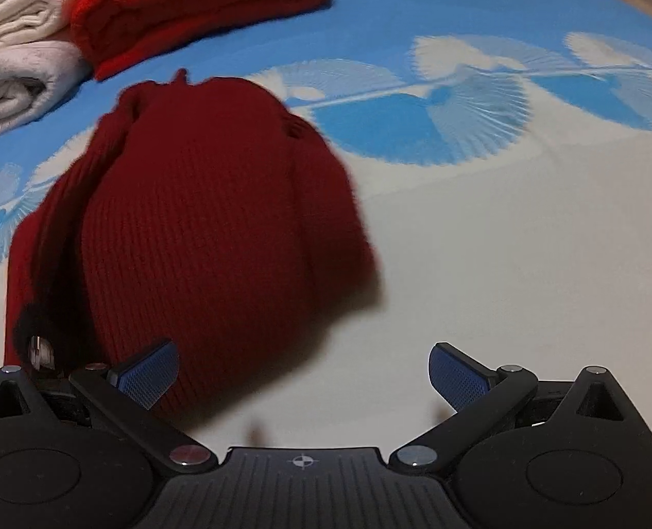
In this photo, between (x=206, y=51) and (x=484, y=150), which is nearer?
(x=484, y=150)

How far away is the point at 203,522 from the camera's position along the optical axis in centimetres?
4.2

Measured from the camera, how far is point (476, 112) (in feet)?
1.216

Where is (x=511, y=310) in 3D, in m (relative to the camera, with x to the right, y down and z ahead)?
(0.121, 0.030, 0.230)

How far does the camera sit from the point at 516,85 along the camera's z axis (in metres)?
0.399

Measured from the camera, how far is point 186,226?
194 mm

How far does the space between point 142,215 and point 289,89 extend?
34.9 cm

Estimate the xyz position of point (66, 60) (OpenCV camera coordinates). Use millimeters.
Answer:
(-571, -453, 624)

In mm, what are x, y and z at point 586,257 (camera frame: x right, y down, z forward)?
(195, -4, 241)

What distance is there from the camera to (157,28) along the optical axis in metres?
0.655

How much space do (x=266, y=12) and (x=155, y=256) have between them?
0.738 meters

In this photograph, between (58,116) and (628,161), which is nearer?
(628,161)

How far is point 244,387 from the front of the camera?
228mm

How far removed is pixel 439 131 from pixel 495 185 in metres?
0.093

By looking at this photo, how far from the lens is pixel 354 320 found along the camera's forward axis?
24.7cm

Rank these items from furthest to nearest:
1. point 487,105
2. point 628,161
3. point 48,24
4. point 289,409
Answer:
point 48,24
point 487,105
point 628,161
point 289,409

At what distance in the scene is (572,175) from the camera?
29.3 centimetres

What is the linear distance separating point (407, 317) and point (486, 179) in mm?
151

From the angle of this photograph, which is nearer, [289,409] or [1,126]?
[289,409]

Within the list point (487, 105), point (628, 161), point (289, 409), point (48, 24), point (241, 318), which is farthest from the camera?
point (48, 24)

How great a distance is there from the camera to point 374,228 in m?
0.294

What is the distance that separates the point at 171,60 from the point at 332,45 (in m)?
0.343

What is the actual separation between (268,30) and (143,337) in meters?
0.709
